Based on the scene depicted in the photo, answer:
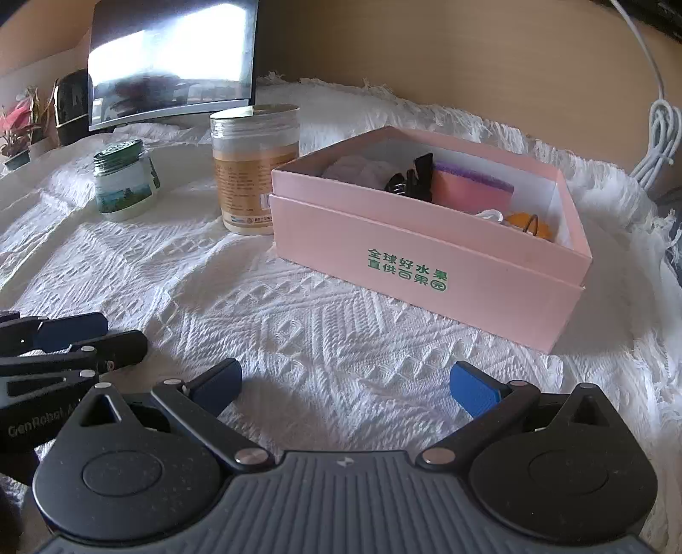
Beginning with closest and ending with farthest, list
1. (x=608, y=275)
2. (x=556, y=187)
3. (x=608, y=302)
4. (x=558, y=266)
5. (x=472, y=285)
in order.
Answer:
(x=558, y=266) → (x=472, y=285) → (x=608, y=302) → (x=608, y=275) → (x=556, y=187)

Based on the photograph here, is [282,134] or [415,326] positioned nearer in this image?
[415,326]

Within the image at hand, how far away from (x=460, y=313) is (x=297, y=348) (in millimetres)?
98

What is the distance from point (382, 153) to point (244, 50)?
24.0 centimetres

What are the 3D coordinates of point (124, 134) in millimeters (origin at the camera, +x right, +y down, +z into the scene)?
(-484, -339, 506)

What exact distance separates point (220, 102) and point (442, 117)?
1.034ft

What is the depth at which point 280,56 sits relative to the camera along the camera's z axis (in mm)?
438

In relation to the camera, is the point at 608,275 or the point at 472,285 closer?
the point at 472,285

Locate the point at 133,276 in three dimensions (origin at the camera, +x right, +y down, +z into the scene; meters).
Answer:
(-0.176, -0.011, 0.221)

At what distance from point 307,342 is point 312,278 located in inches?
2.34

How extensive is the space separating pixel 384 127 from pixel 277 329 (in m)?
0.260

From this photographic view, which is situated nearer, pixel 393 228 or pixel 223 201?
pixel 393 228

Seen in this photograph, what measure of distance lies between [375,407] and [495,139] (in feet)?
1.196

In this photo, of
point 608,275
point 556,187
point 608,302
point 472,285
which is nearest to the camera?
point 472,285

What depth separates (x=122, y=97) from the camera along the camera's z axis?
49.9 centimetres

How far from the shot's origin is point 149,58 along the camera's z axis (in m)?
0.406

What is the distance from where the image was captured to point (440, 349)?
170mm

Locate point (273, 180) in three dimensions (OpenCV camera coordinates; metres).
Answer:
(-0.049, -0.074, 0.206)

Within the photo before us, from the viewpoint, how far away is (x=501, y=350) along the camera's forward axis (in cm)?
16.8

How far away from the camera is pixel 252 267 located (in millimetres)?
228

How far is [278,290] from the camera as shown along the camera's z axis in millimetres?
208

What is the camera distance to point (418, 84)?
1.209 ft

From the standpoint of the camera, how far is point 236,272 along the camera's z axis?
0.222m
